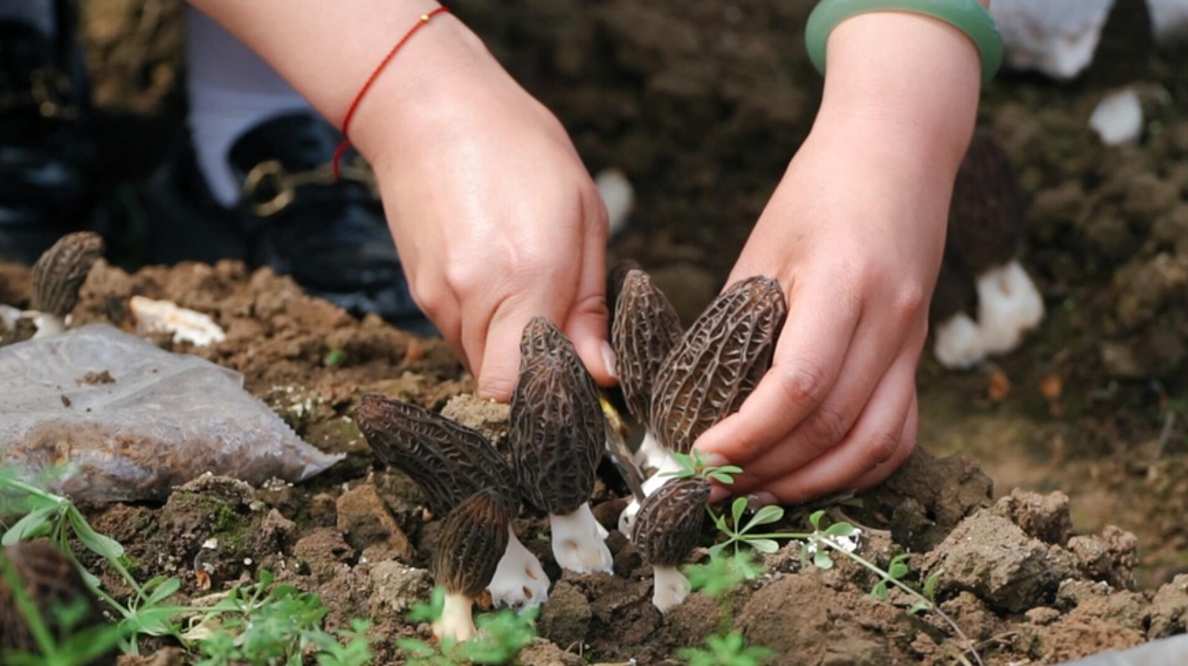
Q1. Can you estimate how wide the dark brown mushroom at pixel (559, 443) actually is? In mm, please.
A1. Approximately 28 millimetres.

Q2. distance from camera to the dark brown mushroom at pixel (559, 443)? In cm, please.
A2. Depth: 62.8 centimetres.

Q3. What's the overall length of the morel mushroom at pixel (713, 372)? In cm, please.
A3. close to 9.3 centimetres

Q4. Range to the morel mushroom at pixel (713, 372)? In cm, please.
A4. It's roughly 66.3 centimetres from the lens.

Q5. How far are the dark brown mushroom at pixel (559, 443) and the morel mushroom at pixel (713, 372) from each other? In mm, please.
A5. Roughly 64 millimetres.

